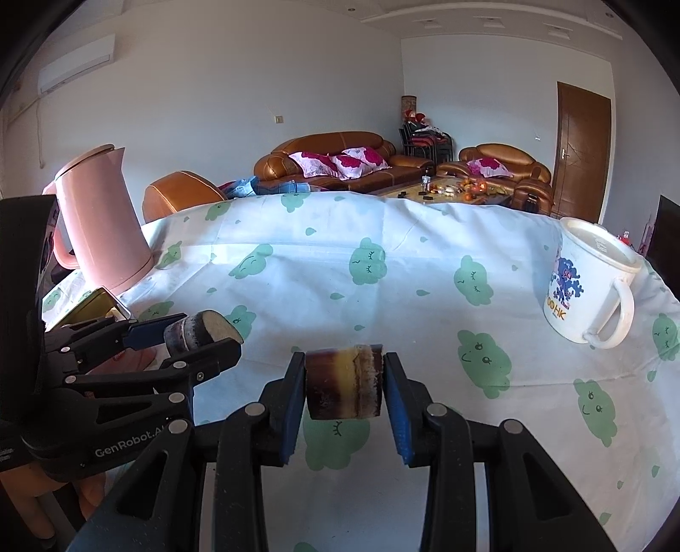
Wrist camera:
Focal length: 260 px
Need the farther of the point at (495, 136) and the point at (356, 499) from the camera. The point at (495, 136).
How far apart, point to point, are the point at (160, 184) and the point at (356, 499)? Roughly 1.57 metres.
How far is the point at (422, 140) from where the picture was taken? Roughly 3.26 metres.
